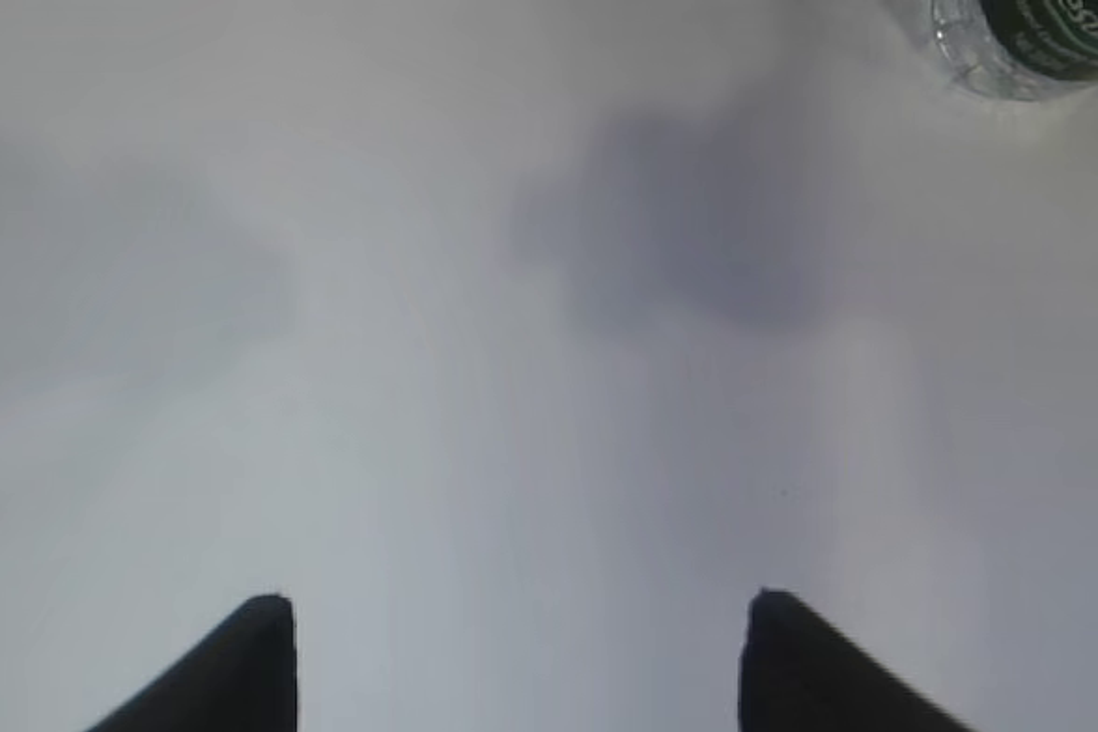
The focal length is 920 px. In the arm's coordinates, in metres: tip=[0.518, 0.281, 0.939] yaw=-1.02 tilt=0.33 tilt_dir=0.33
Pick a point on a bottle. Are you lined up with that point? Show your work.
Bottle: at (1009, 47)
Spot straight below the gripper: (470, 498)
Error right in the picture ≈ 0.148 m
Error up in the picture ≈ 0.130 m
Picture right, in the arm's axes = (cos(yaw), sin(yaw)) = (cos(-1.02), sin(-1.02)) = (0.523, -0.852)
Picture up, in the arm's axes = (-sin(yaw), cos(yaw)) = (0.852, 0.523)
Move = error right * picture right + error up * picture up = 0.148 * (0.523, -0.852) + 0.130 * (0.852, 0.523) = (0.188, -0.058) m
New position = tip + move = (0.518, 0.281) + (0.188, -0.058) = (0.706, 0.223) m
Length of the move = sqrt(0.188^2 + (-0.058)^2) = 0.197 m
Lined up (within 0.02 m)? 0.197 >= 0.02, so no
